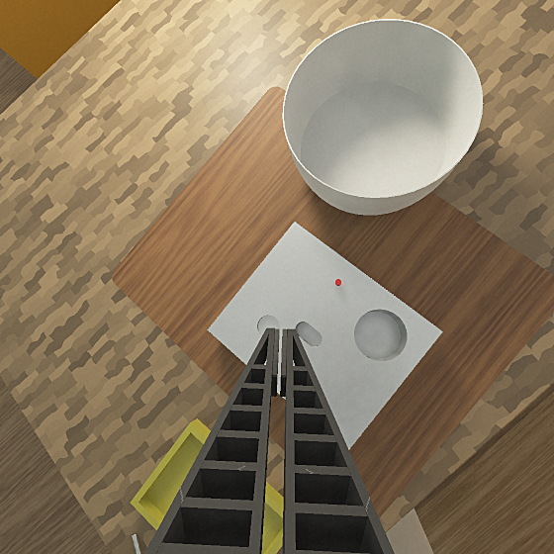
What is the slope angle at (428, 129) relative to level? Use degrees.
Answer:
0°
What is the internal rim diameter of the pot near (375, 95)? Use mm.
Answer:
197 mm
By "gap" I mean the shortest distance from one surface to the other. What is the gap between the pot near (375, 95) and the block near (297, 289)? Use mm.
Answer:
42 mm
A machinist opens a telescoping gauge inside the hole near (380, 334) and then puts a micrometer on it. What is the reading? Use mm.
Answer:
55 mm
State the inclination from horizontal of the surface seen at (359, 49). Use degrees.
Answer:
86°
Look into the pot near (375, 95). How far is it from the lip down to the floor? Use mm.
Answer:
85 mm
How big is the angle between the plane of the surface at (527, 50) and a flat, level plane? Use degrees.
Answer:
0°
